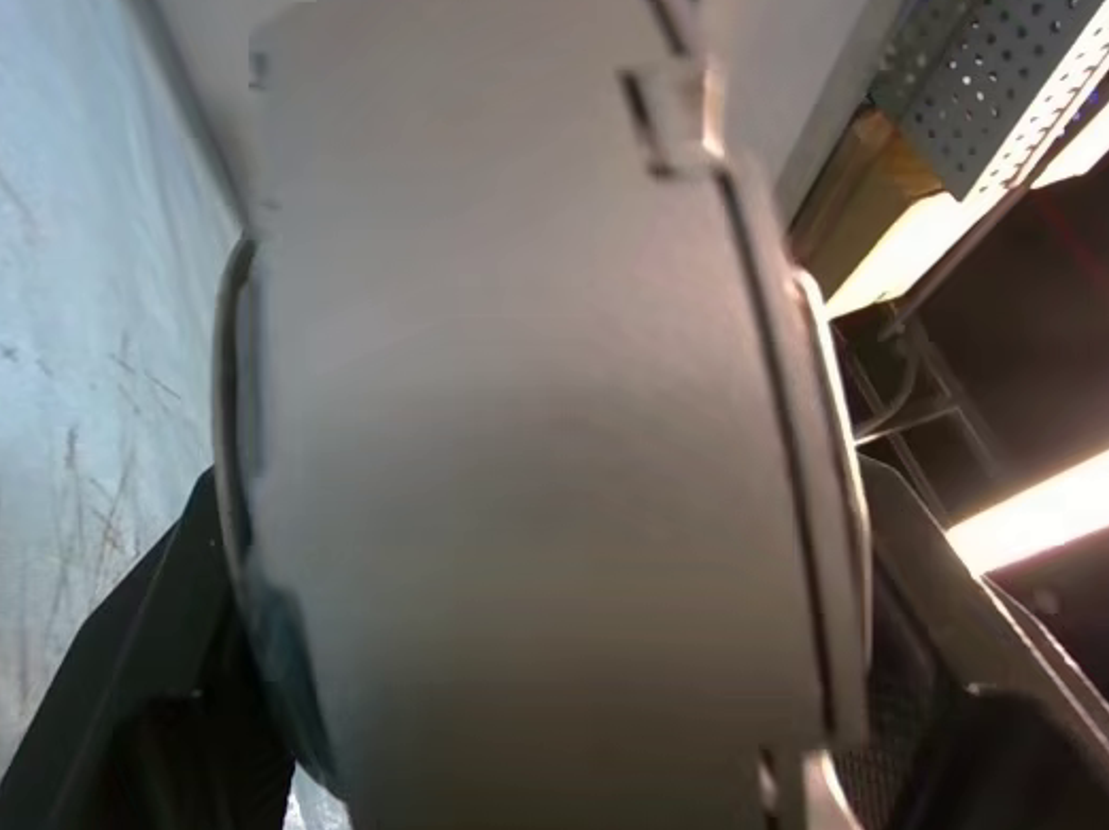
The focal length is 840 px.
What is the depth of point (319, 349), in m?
0.06
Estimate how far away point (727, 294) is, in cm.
6.0
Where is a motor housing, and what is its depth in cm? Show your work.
Location: (536, 440)
Endpoints: (222, 501), (839, 378)
Span in the image = √((839 - 222)² + (501 - 378)²) = 629 px
Physical span ≈ 4.8 cm
Distance = focal length · physical span / span in the image = 840 · 4.8 / 629 = 6.4 cm
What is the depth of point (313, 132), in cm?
6.7
